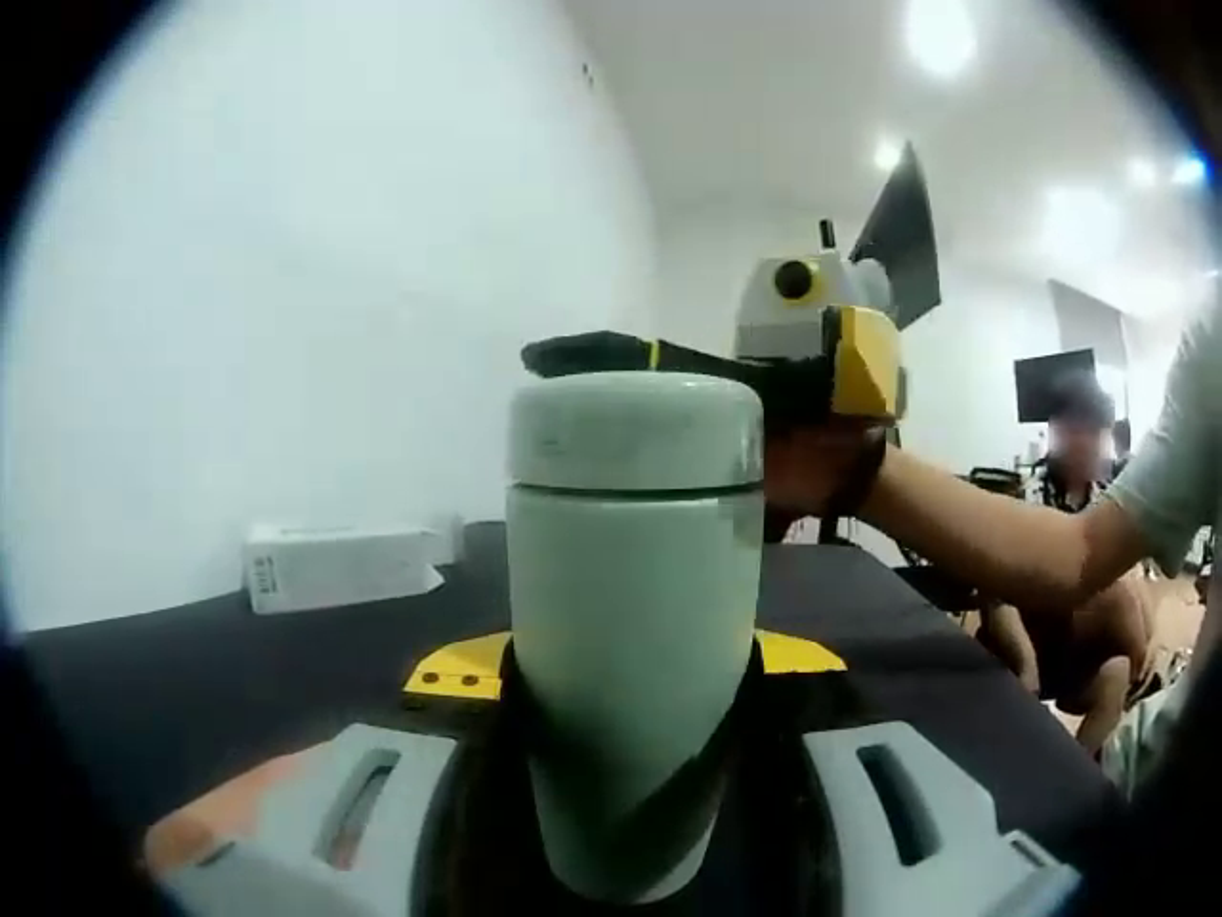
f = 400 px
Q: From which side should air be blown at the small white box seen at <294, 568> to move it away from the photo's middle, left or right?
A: right
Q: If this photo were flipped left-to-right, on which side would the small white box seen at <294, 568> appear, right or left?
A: right
